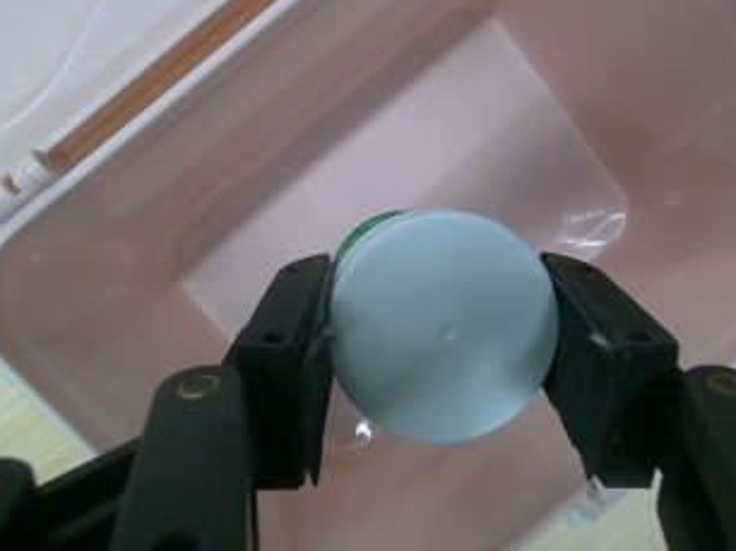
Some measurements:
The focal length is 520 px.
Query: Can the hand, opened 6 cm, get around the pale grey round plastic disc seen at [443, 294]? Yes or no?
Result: Yes.
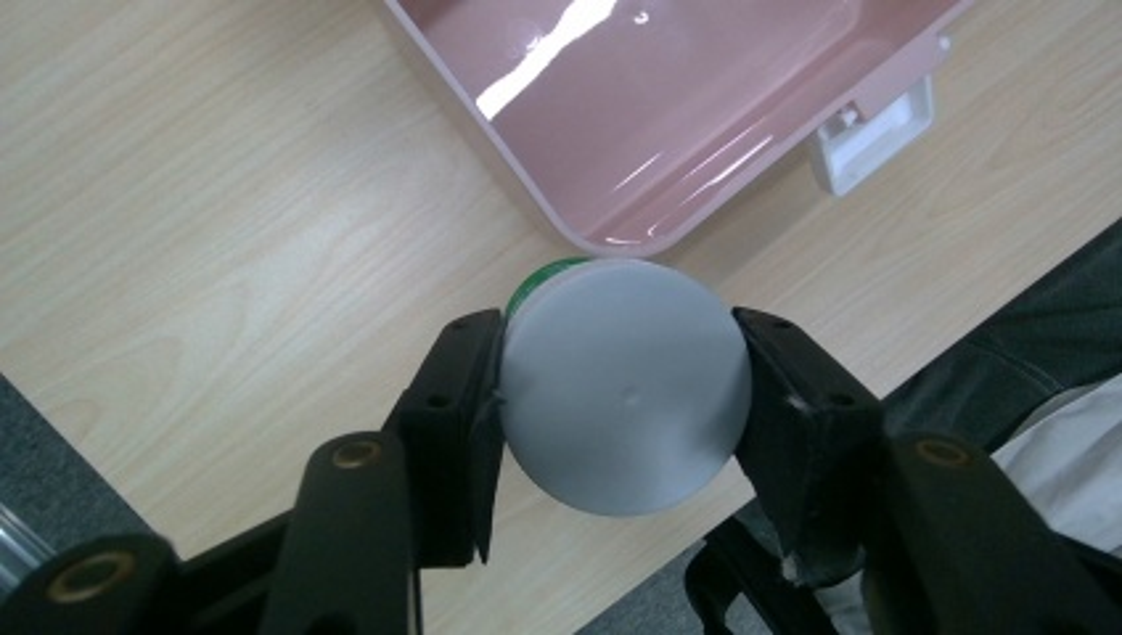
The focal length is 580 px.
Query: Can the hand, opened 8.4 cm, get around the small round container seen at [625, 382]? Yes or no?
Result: Yes.
